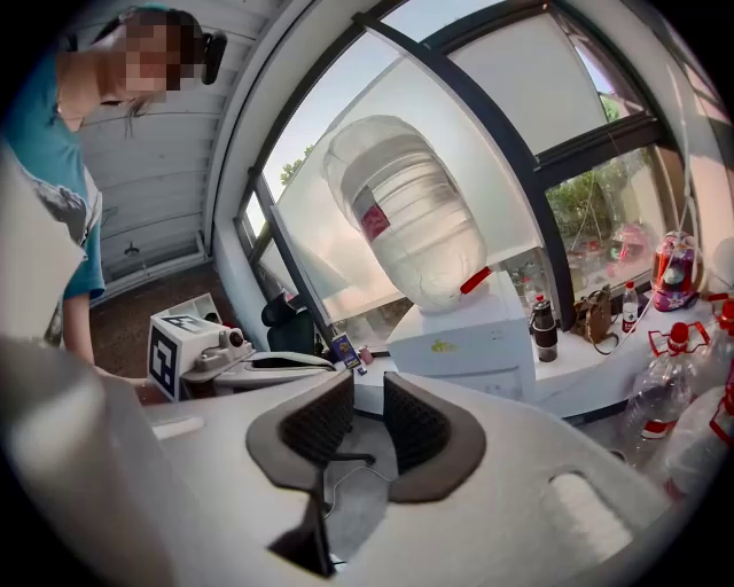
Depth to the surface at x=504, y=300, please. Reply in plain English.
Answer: Roughly 276mm from the viewpoint.
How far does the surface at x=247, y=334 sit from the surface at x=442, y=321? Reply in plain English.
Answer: Looks like 2995mm.
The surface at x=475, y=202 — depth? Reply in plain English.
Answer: 664mm or so.
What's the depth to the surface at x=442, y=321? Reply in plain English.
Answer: Looks like 333mm.
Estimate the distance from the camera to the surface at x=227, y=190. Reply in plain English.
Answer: Approximately 1477mm.
